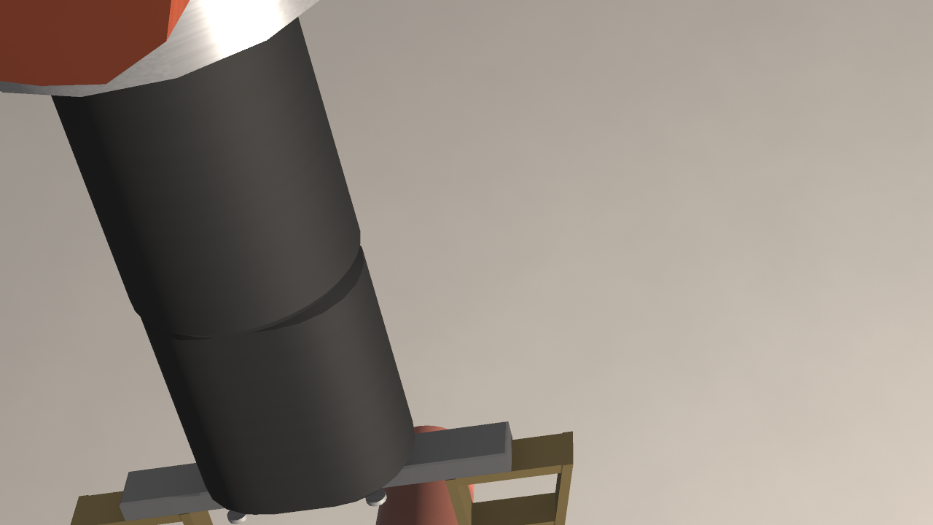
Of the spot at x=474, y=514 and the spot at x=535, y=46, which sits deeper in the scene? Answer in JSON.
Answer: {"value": "spot at x=535, y=46"}
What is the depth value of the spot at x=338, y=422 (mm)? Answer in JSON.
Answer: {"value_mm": 431}
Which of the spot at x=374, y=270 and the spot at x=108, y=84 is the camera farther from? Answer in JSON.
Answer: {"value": "spot at x=374, y=270"}
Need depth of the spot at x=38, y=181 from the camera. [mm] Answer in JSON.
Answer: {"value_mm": 1068}
